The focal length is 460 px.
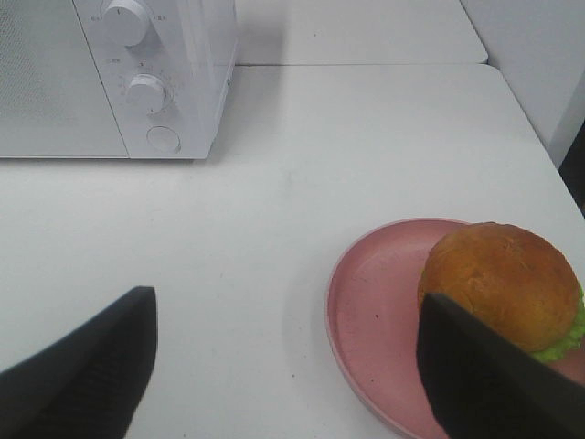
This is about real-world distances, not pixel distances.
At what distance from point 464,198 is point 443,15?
45.6 cm

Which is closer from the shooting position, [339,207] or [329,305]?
[329,305]

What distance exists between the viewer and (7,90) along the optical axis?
0.475m

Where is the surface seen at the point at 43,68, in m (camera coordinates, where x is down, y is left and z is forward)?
(-0.134, 0.248, 0.459)

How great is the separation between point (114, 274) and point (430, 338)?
0.386 metres

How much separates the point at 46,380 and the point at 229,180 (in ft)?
1.526

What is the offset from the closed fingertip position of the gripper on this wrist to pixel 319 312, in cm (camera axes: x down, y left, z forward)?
(6.5, -2.4, 28.5)

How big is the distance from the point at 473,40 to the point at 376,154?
0.337 metres

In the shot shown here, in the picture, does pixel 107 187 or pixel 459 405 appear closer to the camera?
pixel 459 405

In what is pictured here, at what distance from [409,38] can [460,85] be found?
151mm

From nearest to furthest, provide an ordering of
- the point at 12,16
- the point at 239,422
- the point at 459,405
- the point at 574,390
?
the point at 574,390 → the point at 459,405 → the point at 239,422 → the point at 12,16

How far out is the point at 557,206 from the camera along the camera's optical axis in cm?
48.8

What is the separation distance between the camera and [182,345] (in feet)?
1.272

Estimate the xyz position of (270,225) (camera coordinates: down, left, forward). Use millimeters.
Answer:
(23, 24, 479)

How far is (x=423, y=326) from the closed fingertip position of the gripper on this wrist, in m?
0.034

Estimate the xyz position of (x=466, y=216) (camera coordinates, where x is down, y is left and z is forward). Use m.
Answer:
(0.014, -0.182, 0.480)

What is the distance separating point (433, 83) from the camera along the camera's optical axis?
2.169ft

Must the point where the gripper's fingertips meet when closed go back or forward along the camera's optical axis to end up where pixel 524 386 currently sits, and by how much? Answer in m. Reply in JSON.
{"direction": "back", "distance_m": 0.040}

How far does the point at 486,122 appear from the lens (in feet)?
1.950

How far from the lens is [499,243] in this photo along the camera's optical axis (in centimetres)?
31.6

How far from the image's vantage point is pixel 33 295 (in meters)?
0.427

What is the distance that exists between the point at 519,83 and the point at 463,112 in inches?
3.68

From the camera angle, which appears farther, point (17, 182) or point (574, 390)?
point (17, 182)

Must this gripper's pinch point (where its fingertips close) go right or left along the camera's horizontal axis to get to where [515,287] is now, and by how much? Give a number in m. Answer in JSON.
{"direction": "right", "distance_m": 0.143}

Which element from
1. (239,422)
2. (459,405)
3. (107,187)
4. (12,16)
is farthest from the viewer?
(107,187)

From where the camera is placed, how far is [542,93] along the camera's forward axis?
569mm

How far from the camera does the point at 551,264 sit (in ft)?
0.987
